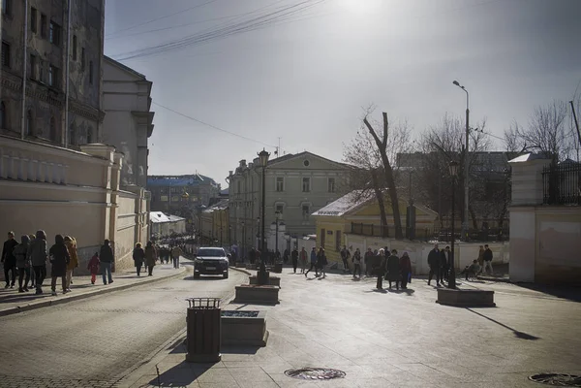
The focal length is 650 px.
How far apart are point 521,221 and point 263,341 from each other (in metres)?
15.4

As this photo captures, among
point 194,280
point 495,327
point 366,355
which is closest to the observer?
point 366,355

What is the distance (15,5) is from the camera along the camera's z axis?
3281 centimetres

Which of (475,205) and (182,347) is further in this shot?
(475,205)

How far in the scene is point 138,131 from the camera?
5716 cm

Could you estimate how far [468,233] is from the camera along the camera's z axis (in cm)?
3725

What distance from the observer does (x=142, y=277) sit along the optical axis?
2722 cm

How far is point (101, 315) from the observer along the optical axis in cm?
1380

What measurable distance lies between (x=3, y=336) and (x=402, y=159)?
4584 centimetres

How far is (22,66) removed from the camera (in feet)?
111

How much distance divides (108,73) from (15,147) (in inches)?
1486

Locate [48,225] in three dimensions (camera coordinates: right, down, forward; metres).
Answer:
(-8.08, 1.05, 21.89)

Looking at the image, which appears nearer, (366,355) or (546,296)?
(366,355)

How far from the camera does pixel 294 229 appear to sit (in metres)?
74.6

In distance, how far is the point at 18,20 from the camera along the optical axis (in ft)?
108

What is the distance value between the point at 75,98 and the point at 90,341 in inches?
1276

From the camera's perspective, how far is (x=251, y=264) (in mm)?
47312

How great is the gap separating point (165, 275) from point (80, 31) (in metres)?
18.5

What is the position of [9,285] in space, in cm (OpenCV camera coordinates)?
(-747, 243, 1738)

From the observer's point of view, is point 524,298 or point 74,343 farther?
point 524,298

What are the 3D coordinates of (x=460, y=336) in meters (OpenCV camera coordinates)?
(3.09, 2.58, 11.88)

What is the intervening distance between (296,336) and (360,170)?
36.5m

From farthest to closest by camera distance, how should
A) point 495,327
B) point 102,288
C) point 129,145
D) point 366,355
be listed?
point 129,145
point 102,288
point 495,327
point 366,355
